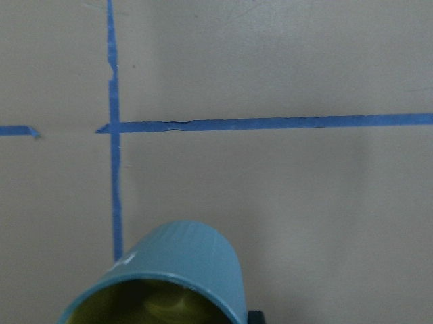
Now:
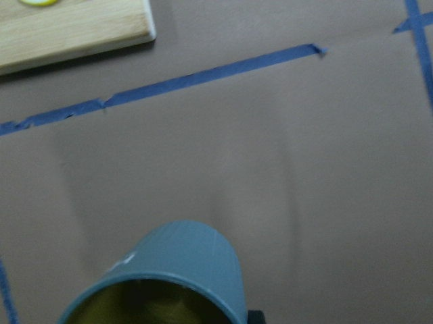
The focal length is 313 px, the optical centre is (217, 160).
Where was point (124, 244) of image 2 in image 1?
out of view
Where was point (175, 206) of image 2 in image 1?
out of view
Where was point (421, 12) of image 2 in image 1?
[120, 120]
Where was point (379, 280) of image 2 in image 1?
out of view
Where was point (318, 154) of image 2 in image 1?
[17, 218]
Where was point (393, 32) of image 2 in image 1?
[96, 132]
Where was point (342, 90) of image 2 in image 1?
[46, 171]
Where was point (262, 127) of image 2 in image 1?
out of view
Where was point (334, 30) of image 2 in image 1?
[49, 119]
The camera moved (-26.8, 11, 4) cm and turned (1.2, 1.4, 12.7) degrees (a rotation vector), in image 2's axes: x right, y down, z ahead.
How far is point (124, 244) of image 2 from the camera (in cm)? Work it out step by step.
In image 1: out of view, so can't triangulate
Depth by eye ≈ 26.9 cm
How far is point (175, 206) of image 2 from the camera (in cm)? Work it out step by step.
In image 1: out of view, so can't triangulate
Depth by eye ≈ 26.5 cm
